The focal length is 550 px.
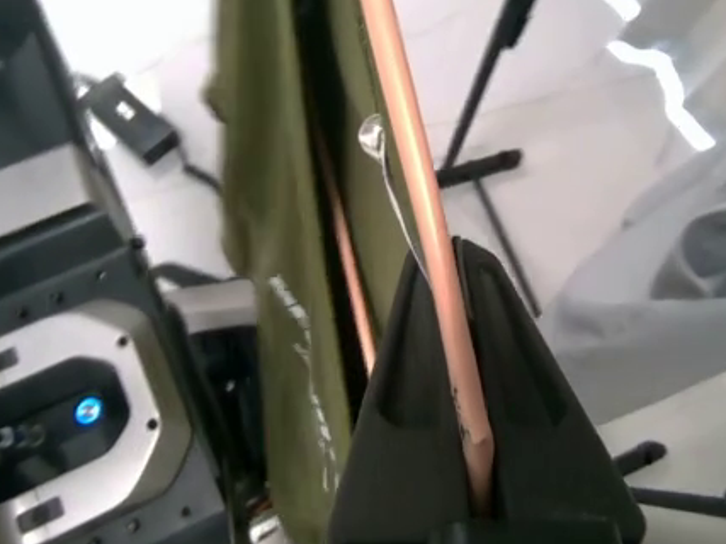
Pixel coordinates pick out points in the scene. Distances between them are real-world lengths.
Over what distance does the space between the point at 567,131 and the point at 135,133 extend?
1.011 meters

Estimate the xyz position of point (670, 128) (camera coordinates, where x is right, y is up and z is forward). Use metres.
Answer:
(0.802, 0.374, 1.359)

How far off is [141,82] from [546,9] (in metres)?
1.056

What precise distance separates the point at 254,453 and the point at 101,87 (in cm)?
88.6

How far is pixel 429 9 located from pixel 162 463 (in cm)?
137.0

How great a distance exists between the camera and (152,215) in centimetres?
120.5

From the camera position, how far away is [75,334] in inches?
15.43

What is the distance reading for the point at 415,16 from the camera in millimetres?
1414

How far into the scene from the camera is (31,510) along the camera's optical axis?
0.360 metres

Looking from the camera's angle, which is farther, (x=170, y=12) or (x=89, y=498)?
(x=170, y=12)

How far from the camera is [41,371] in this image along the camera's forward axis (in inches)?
15.29

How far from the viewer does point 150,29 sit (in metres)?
1.322

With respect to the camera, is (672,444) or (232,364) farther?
(672,444)

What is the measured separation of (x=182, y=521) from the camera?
36.9cm

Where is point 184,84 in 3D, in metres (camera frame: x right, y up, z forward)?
(-0.407, 0.434, 1.289)

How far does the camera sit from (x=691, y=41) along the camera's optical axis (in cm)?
130.5

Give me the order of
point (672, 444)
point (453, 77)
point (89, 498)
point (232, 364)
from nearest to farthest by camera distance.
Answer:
point (89, 498), point (232, 364), point (672, 444), point (453, 77)

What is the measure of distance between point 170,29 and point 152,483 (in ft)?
4.054

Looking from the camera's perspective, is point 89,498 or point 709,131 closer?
point 89,498

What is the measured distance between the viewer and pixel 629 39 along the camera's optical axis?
4.617 feet

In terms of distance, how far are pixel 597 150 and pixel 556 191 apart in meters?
0.169

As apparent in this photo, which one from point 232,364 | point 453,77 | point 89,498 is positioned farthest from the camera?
point 453,77

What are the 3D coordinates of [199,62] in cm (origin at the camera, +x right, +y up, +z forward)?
(-37.9, 49.4, 131.2)
